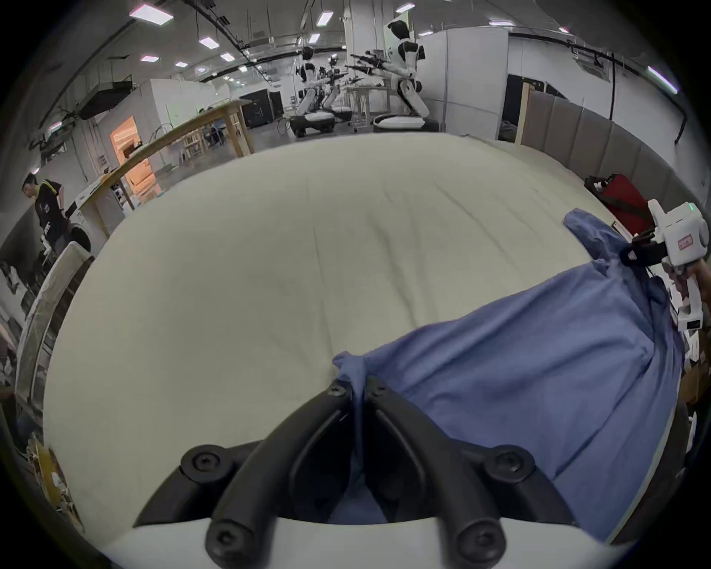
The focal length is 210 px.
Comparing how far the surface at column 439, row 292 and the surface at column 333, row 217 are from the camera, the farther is the surface at column 333, row 217.
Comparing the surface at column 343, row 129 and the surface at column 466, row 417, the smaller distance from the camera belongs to the surface at column 466, row 417.
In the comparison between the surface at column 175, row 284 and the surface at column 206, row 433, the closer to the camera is the surface at column 206, row 433.
